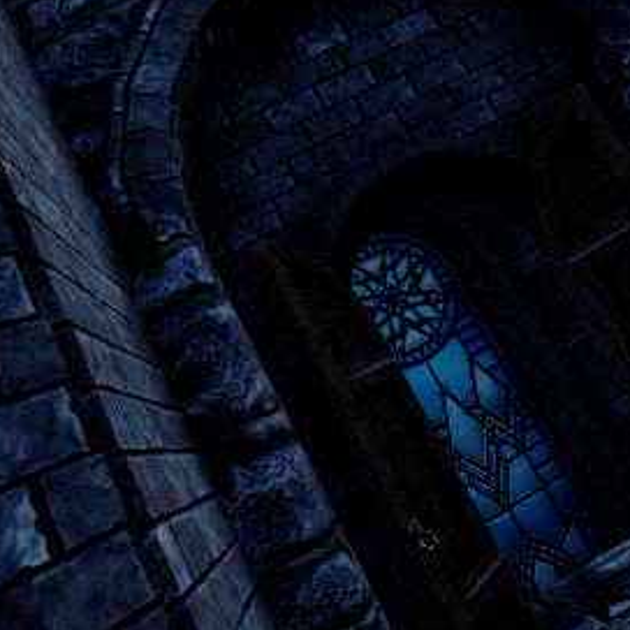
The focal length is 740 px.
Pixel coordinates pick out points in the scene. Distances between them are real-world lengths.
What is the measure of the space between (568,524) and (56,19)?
5.44 metres

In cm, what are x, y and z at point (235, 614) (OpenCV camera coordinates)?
(-24, 88, 246)

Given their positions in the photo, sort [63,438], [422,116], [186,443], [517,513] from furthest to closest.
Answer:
1. [517,513]
2. [422,116]
3. [186,443]
4. [63,438]

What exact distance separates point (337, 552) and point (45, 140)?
2115mm

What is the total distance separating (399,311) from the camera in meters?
6.71

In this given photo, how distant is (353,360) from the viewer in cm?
402

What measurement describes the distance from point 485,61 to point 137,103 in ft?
7.45

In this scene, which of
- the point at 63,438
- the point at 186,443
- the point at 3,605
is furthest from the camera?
the point at 186,443

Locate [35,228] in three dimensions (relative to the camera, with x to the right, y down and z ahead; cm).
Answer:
(-81, -27, 218)

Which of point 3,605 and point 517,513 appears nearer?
point 3,605

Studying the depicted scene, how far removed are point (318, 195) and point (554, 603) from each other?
2.95 metres

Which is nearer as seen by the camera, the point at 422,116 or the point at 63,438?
the point at 63,438

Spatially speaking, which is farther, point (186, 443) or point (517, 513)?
point (517, 513)

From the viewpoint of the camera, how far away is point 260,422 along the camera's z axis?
11.0 feet

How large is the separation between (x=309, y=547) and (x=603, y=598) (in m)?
2.45

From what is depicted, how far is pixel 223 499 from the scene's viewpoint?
3.29 m

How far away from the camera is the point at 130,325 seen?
305cm

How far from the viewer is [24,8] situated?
156 inches

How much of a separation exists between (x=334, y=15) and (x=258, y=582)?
3392 mm

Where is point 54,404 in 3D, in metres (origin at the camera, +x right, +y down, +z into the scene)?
(-0.63, 0.20, 1.91)

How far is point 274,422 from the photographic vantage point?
11.1 ft

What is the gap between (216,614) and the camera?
7.25 ft

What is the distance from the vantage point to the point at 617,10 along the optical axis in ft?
13.4
